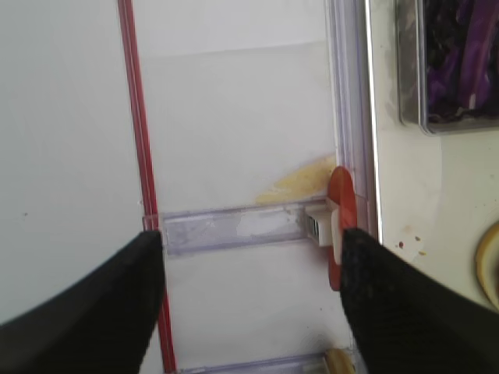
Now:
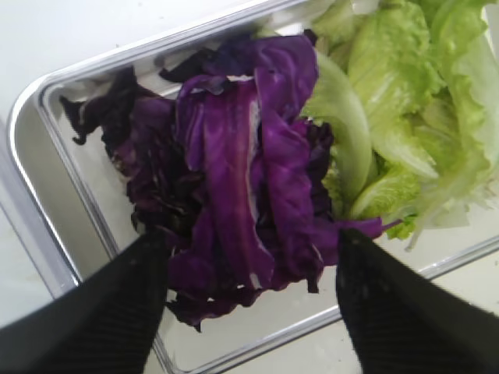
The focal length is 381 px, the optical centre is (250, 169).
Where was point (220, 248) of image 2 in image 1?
[456, 77]
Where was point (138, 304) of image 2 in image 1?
on the gripper
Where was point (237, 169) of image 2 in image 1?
[488, 25]
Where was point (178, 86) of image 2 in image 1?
out of view
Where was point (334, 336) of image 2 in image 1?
[487, 186]
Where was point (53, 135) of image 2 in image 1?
out of view
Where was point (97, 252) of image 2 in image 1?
[365, 73]
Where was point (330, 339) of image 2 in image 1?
[483, 187]
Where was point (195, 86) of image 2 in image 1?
out of view
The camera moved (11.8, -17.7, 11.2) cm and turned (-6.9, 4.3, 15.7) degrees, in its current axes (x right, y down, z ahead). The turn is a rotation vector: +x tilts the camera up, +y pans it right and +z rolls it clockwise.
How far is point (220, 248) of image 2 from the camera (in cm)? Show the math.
Match in image 1: (456, 77)
Lens distortion: small
Without the rotation = (456, 77) rotated by (6.9, -4.3, -15.7) degrees = (390, -19)
Disparity in y = -19 − 248 = -267 px
Pixels from centre = -19 − 169 = -188 px
Depth = (focal length × move down − pixels from centre × move ahead) ÷ disparity = (381 × (-17.7) − (-188) × 11.2) ÷ (-267) = (-6743.7 − (-2105.6)) ÷ (-267) = -4638.1 ÷ (-267) = 17.4 cm
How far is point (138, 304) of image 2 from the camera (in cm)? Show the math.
Match in image 1: it moves with the camera, so can't triangulate
Estimated depth ≈ 9.4 cm
